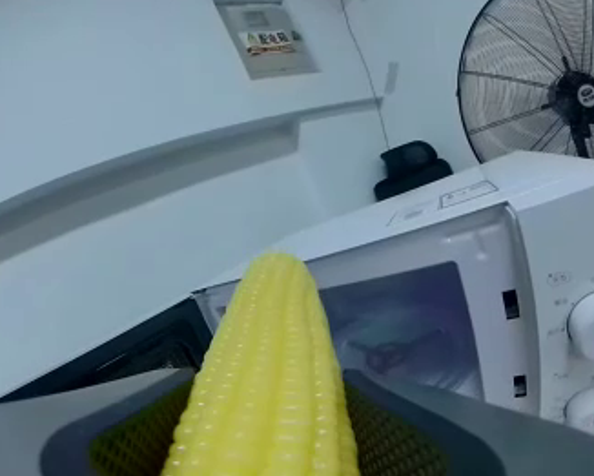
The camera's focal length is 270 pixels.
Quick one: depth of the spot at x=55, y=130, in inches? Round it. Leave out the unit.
29

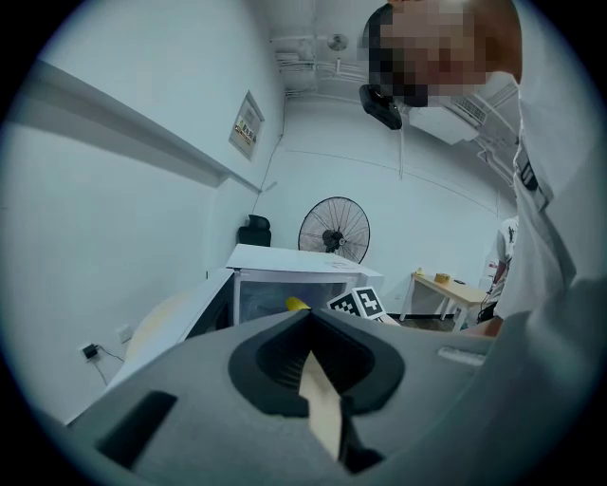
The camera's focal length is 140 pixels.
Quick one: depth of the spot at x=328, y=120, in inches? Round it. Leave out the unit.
65

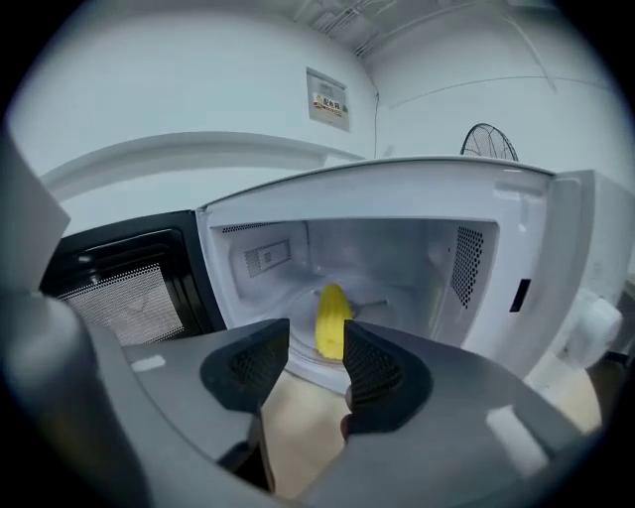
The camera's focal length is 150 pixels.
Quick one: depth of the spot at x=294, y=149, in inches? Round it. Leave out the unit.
39

